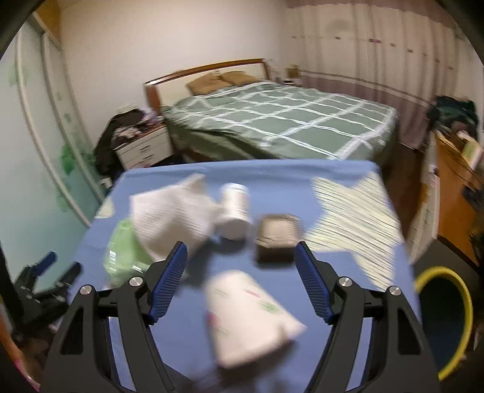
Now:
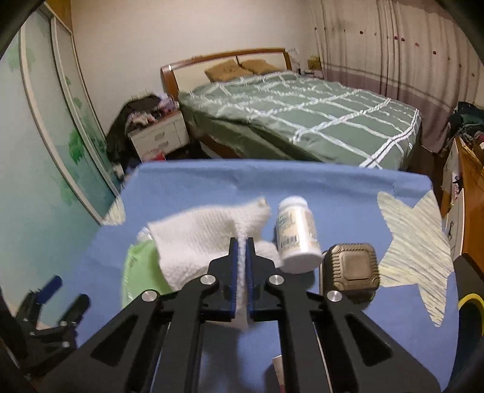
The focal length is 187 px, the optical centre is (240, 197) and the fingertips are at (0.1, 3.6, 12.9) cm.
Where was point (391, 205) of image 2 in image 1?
[325, 187]
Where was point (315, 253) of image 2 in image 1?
[243, 219]
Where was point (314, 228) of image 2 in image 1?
[247, 204]
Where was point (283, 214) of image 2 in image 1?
[221, 194]
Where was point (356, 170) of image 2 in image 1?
[294, 161]
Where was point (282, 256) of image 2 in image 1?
[216, 220]
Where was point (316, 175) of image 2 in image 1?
[257, 168]
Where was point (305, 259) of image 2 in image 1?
[234, 223]
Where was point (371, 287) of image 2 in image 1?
[289, 246]
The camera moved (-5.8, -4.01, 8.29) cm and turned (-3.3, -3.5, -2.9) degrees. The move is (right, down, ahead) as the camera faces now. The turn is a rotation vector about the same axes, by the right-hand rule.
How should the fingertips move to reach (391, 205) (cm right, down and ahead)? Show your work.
Same point in image 1: (325, 187)
Lens distortion: too large to triangulate
Estimated depth: about 21.9 cm
Right of the camera: about 23.6 cm
Down from the camera: about 1.2 cm
Offset = (right, down, depth) - fingertips = (23.6, 1.2, 21.9) - (0.1, 3.6, 12.9) = (23.5, -2.4, 9.0) cm
Would closing now pinch that exact spot? no
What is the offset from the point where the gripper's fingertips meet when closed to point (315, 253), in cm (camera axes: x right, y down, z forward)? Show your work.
Same point in image 1: (243, 219)
Lens distortion: too large to triangulate
Estimated depth: about 16.4 cm
Right of the camera: about 7.3 cm
Down from the camera: about 5.4 cm
Offset = (right, down, depth) - fingertips = (7.3, 5.4, 16.4) - (0.1, 3.6, 12.9) = (7.2, 1.8, 3.5) cm
Would closing now pinch that exact spot? no
